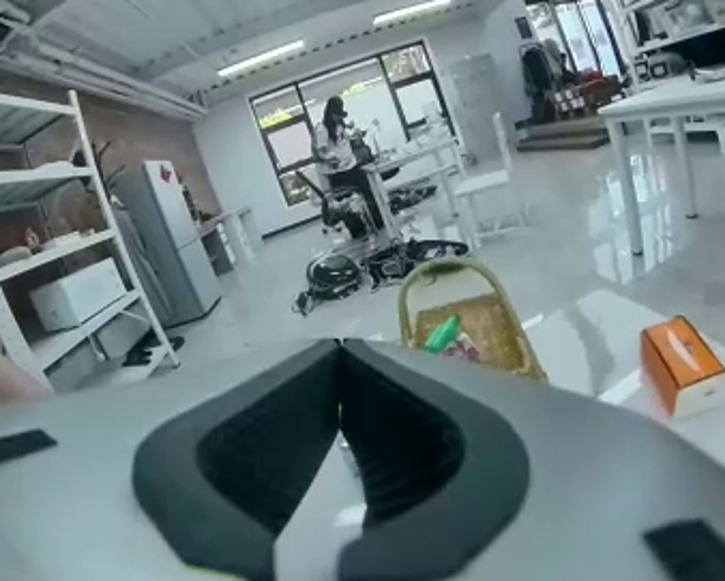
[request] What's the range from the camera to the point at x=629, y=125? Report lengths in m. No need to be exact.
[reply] 3.1
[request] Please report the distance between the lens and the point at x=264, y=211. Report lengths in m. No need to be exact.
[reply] 4.6
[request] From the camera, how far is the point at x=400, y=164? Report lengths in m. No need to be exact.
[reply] 2.3
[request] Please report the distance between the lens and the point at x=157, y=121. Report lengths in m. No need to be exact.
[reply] 3.5
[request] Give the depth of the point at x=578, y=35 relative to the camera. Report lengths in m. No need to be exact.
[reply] 3.7
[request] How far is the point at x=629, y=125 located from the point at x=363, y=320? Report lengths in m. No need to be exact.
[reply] 4.2
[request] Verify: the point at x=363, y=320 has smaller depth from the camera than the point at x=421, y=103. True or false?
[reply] true
